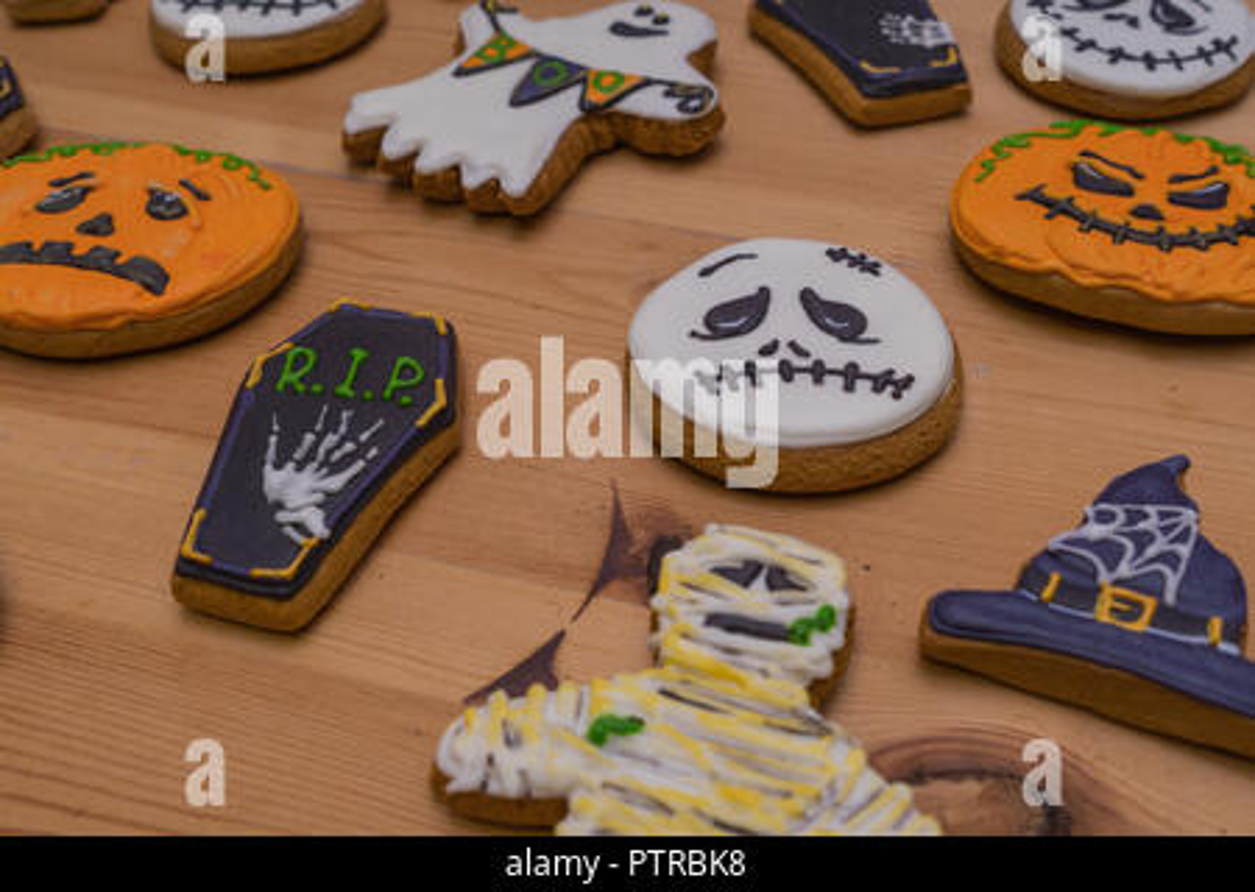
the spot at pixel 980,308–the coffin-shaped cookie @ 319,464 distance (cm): 14
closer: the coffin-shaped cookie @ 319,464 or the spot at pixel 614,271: coffin-shaped cookie @ 319,464
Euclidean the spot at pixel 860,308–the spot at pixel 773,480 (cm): 4
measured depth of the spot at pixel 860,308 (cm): 36
